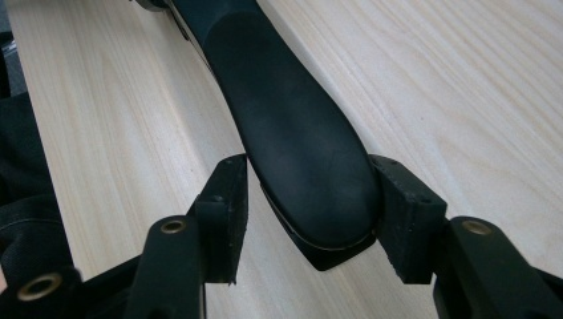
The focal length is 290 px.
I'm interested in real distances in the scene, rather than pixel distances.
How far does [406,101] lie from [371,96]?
23 mm

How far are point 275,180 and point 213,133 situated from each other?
0.383ft

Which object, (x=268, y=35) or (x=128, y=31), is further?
(x=128, y=31)

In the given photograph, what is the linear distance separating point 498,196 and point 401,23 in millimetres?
129

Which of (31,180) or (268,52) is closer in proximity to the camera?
(268,52)

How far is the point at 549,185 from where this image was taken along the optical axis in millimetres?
160

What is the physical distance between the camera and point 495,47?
187 mm

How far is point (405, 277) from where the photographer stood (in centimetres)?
7.6

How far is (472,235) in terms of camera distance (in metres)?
0.065

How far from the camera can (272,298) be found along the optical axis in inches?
6.44

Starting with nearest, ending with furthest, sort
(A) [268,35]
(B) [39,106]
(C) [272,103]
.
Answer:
(C) [272,103] < (A) [268,35] < (B) [39,106]

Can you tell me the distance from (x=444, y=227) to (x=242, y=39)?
0.103 meters

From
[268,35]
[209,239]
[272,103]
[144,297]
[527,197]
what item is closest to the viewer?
[144,297]

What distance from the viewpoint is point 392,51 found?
197 mm

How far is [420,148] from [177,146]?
15.9 cm

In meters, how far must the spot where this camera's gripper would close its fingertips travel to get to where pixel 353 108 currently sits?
0.095

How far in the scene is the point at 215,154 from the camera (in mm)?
194

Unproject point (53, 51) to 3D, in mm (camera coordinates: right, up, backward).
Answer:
(-192, 91, -242)

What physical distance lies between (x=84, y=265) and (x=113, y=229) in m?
0.028

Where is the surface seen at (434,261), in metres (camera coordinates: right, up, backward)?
(0.040, -0.026, -0.074)

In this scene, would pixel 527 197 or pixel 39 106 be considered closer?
pixel 527 197

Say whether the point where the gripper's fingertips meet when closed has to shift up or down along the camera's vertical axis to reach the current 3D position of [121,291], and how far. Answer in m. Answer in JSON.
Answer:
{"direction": "down", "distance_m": 0.022}

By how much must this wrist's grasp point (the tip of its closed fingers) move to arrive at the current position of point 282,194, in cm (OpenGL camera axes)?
(-0.8, -0.5, 2.0)

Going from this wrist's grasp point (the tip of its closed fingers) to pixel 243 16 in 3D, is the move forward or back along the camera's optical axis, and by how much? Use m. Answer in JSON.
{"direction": "forward", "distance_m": 0.019}

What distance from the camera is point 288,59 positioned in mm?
116

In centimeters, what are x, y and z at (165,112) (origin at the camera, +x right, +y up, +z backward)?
(-8.4, 3.4, -20.9)

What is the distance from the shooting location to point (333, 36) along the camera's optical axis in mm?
207
